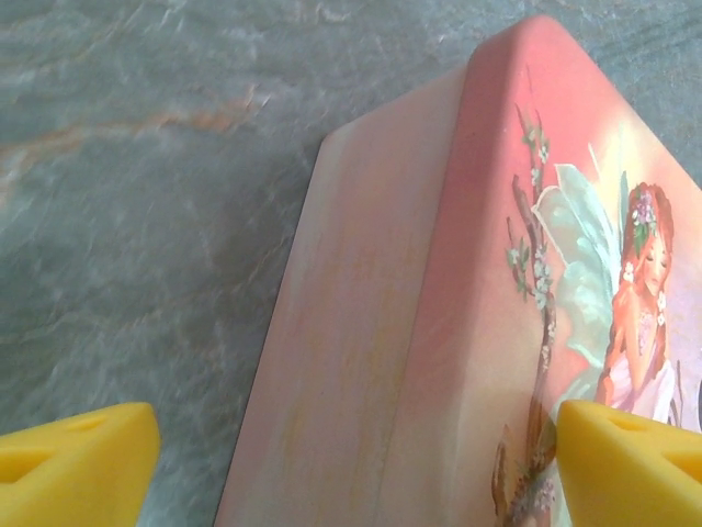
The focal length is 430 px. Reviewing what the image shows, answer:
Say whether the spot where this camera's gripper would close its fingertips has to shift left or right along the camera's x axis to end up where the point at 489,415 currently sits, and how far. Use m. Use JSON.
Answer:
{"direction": "right", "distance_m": 0.024}

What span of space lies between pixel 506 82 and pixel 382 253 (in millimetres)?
43

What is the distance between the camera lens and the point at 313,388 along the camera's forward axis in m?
0.11

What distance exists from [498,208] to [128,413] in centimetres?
8.1

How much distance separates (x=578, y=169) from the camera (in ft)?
0.30

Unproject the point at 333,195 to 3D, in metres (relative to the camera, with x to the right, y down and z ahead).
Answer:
(-0.003, -0.020, 0.129)

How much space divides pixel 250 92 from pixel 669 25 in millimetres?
387

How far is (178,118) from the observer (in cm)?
12.8

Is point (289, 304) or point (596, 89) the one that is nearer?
point (596, 89)

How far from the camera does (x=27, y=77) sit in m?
0.11

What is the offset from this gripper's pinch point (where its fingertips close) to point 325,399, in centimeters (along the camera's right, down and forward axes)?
(-0.6, -0.4, 0.6)

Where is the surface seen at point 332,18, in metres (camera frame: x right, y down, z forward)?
(-0.005, -0.092, 0.160)

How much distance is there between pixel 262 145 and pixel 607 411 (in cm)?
12.0

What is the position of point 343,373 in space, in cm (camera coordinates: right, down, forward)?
(0.0, 2.5, 9.8)

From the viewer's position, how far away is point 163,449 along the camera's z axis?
123 mm

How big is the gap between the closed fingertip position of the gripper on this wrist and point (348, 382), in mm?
9

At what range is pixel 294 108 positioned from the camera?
0.15m

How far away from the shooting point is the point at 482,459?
0.242 feet

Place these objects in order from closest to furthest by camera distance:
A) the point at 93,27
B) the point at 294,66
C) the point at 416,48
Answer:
1. the point at 93,27
2. the point at 294,66
3. the point at 416,48

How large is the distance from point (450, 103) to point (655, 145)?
64mm

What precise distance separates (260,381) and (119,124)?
0.276 ft

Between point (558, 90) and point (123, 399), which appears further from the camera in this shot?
point (123, 399)

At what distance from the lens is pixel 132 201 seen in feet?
0.39

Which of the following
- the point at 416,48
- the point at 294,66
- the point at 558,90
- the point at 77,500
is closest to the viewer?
the point at 77,500

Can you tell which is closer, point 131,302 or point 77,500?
point 77,500

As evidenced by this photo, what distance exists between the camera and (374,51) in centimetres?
17.1

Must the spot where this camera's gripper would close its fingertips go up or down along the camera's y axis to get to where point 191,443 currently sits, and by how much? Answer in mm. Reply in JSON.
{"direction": "down", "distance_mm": 18}
